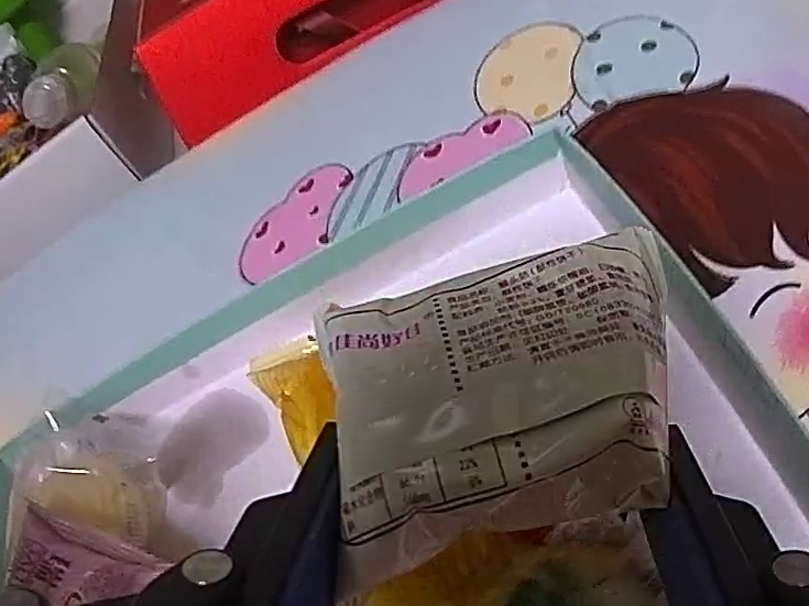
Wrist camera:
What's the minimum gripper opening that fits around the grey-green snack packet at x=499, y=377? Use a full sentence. Measured across, the grey-green snack packet at x=499, y=377 comes to 5.3 cm.
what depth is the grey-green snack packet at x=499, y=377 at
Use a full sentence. The grey-green snack packet at x=499, y=377 appears at a camera distance of 10.7 cm.
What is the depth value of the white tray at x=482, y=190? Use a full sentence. Seen from the camera, the white tray at x=482, y=190 lies at a depth of 25.1 cm.
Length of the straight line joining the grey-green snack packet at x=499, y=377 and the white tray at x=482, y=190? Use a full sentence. The direct distance between the grey-green snack packet at x=499, y=377 and the white tray at x=482, y=190 works out to 15.1 cm.
